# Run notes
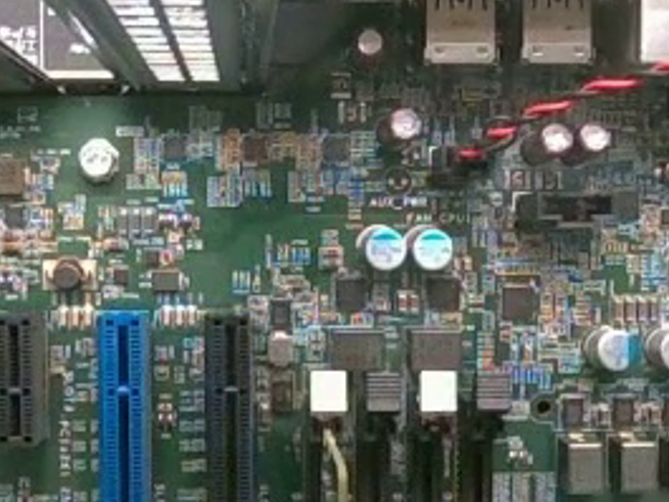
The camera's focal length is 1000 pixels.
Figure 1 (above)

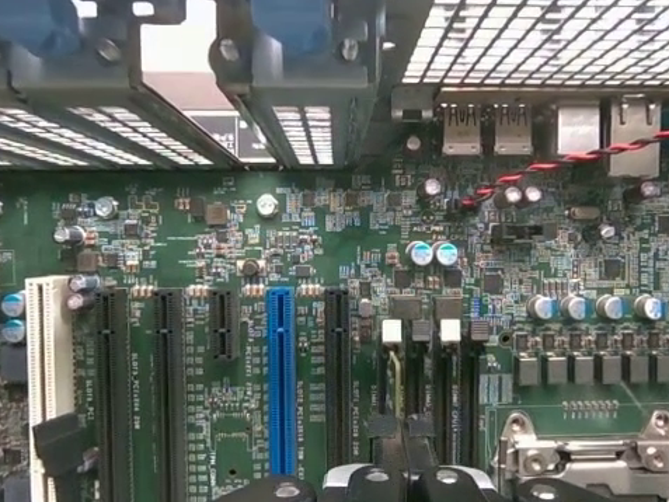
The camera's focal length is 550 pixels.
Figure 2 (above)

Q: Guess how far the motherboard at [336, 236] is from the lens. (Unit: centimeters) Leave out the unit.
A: 21
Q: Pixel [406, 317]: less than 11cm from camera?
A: Nope
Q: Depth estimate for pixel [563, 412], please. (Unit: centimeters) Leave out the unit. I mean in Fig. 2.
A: 21
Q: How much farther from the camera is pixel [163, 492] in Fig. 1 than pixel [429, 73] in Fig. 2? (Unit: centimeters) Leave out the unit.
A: 4
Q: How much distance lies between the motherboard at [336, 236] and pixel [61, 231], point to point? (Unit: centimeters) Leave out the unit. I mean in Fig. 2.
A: 10
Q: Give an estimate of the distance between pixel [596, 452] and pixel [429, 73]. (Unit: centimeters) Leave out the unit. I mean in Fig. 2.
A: 15
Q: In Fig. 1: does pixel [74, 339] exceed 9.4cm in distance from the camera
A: Yep
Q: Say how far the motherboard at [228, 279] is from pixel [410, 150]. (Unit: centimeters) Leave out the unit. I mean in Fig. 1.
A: 4
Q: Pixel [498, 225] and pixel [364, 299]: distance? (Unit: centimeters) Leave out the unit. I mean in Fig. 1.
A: 3
